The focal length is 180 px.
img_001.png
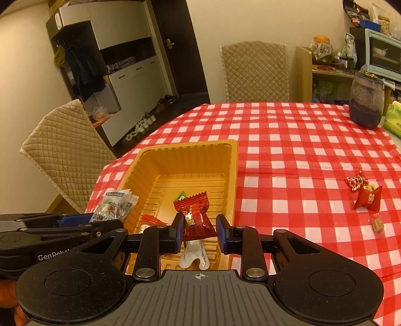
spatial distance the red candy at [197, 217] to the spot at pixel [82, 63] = 235.1 centimetres
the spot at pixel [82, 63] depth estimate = 156.8 centimetres
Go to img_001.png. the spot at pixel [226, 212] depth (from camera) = 24.4 centimetres
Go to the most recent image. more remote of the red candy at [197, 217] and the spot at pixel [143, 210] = The spot at pixel [143, 210]
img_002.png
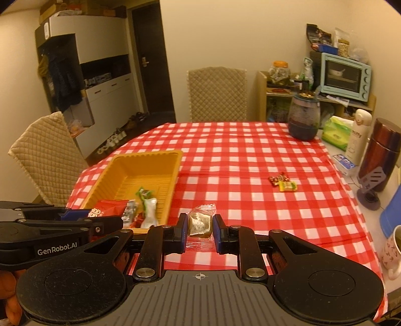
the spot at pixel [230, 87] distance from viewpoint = 124.2 centimetres
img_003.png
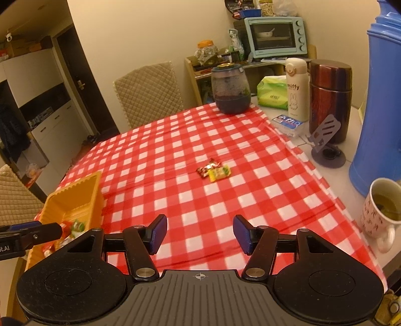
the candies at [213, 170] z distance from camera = 41.4 centimetres
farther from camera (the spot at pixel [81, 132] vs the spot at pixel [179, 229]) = The spot at pixel [81, 132]
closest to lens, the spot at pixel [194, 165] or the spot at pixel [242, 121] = The spot at pixel [194, 165]
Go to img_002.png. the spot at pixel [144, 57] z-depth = 281.2 centimetres
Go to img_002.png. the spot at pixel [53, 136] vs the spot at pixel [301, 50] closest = The spot at pixel [53, 136]
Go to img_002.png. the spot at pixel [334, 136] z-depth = 58.2 centimetres
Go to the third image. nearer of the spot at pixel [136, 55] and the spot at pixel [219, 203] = The spot at pixel [219, 203]
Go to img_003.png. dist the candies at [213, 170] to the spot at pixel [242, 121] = 23.8 centimetres
